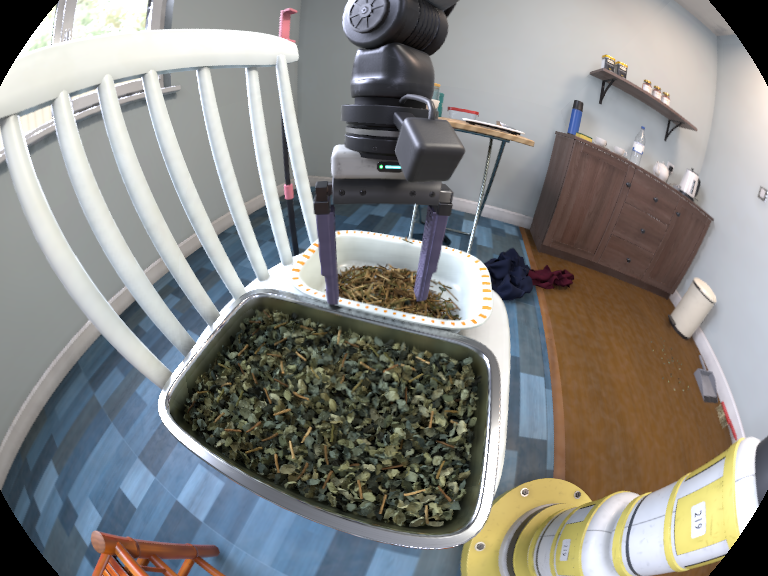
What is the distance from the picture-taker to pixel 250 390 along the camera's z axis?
8.97 inches

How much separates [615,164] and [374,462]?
179.1 cm

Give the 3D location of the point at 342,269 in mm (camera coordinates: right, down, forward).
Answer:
(-70, -31, 438)

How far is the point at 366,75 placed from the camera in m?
0.129

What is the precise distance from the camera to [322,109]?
68.25 inches

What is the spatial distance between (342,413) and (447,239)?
4.324ft

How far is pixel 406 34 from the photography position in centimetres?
10.4

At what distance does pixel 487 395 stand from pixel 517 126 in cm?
187.5

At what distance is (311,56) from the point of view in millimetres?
1449

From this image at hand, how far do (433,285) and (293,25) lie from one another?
2.353m

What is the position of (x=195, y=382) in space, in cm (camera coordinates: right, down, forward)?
(-20.9, 10.5, 22.4)

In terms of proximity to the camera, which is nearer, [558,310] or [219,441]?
[219,441]

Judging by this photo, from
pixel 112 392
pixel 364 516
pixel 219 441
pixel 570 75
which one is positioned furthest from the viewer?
pixel 570 75

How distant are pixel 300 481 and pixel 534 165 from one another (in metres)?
2.050

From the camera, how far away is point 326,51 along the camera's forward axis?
1404mm

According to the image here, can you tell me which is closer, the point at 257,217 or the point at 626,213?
the point at 626,213

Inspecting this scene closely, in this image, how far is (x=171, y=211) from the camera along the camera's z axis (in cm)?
106.5

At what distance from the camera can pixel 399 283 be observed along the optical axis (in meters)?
0.396

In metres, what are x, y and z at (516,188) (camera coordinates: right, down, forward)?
(0.980, -0.736, 1.668)

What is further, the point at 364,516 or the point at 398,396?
the point at 398,396

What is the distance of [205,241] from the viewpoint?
0.290 meters

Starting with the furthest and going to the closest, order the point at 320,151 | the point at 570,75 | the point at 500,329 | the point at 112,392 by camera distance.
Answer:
1. the point at 320,151
2. the point at 570,75
3. the point at 112,392
4. the point at 500,329

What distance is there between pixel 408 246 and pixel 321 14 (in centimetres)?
226.0
